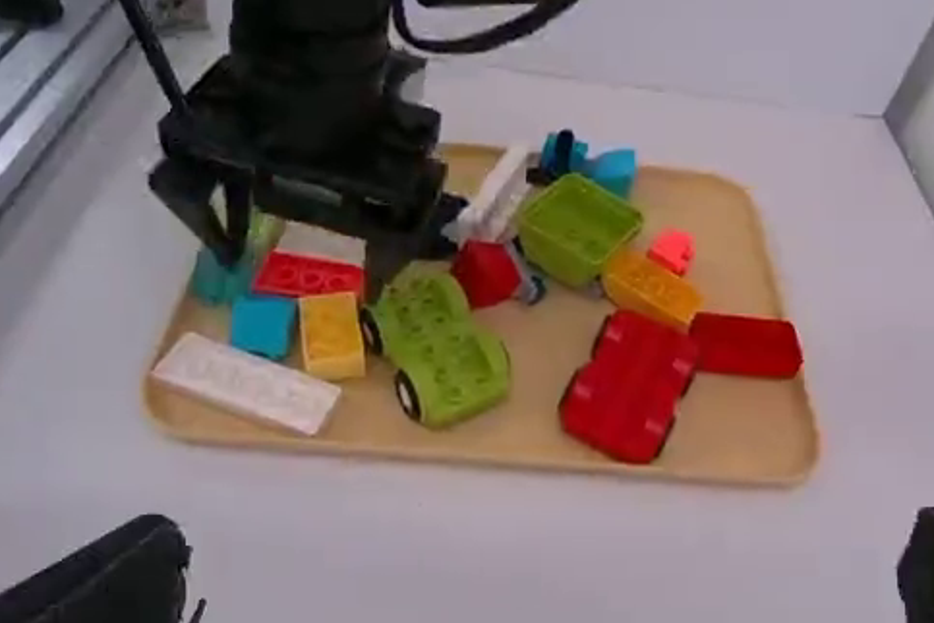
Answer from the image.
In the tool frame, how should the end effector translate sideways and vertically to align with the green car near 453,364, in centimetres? 5.2 centimeters to the left, 15.5 centimeters down
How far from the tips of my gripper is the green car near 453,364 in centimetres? 33.1 centimeters
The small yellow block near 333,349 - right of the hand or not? No
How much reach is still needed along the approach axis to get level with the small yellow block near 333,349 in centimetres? 29.1 centimeters
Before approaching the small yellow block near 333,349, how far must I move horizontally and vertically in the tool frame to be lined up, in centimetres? 11.9 centimeters to the left, 14.8 centimeters down
